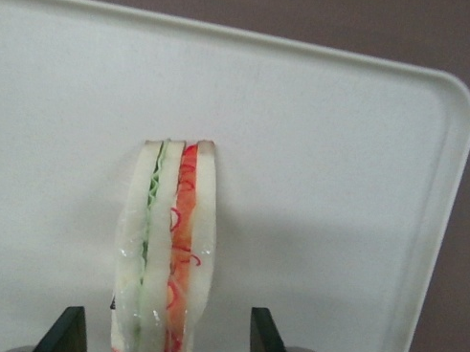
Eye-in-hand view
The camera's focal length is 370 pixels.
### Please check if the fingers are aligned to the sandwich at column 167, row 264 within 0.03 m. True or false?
True.

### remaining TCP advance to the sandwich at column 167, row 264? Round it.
Roughly 2 cm ahead of the tips.

